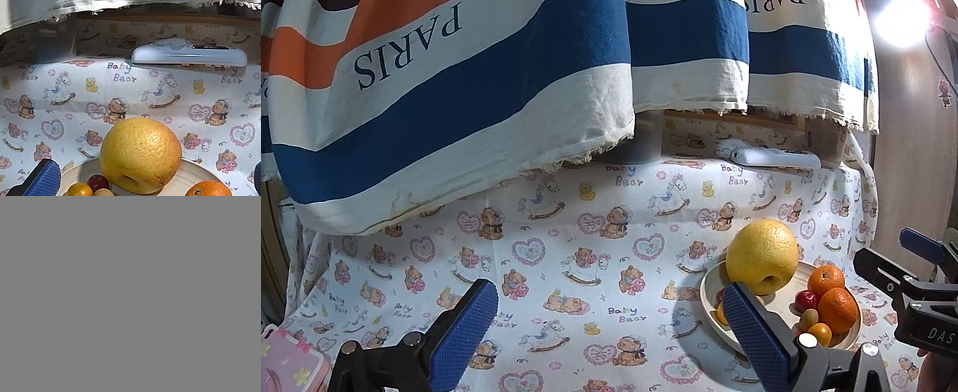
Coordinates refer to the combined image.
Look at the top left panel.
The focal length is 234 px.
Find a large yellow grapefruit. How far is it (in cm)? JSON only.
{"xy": [141, 155], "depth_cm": 22.1}
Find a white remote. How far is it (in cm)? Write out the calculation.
Location: (188, 56)
Edges: (133, 50), (245, 53)
Apparent size = sqrt((245 - 133)^2 + (53 - 50)^2) = 112 px
Physical size ≈ 13.7 cm
Depth = focal length * physical size / apparent size = 234 * 13.7 / 112 = 28.6 cm
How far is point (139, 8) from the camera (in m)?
0.424
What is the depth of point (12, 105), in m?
0.295
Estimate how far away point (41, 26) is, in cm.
28.0
